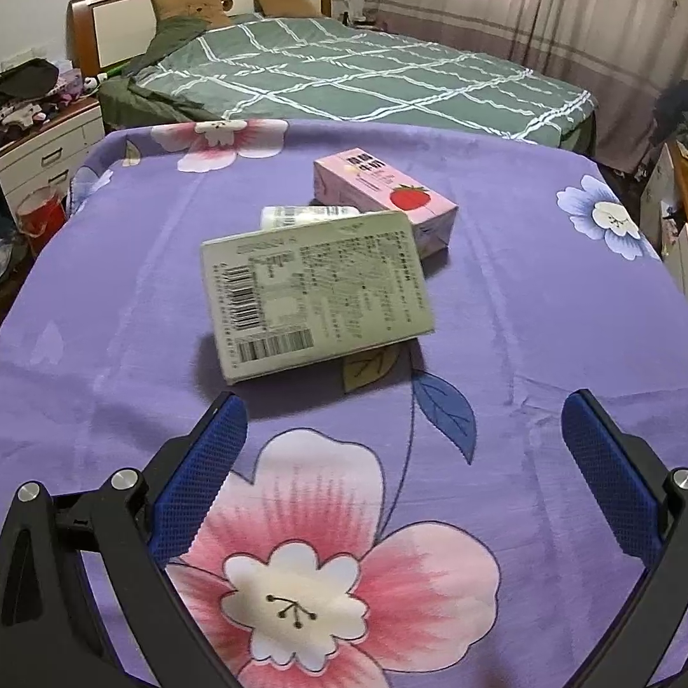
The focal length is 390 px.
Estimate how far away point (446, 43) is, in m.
2.682
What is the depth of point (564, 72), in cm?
234.9
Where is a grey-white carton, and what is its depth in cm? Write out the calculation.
Location: (318, 294)
Edges: (300, 223), (331, 359)
Apparent size = sqrt((331 - 300)**2 + (359 - 223)**2) = 139 px
True size ~ 7.3 cm
Depth = focal length * true size / apparent size = 390 * 7.3 / 139 = 20.5 cm
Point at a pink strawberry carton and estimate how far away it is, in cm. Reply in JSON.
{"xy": [388, 196], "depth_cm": 28.3}
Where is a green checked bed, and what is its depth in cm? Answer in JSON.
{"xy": [353, 75], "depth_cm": 129.8}
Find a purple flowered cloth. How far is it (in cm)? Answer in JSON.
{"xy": [531, 285], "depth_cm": 29.3}
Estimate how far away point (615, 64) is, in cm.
211.5
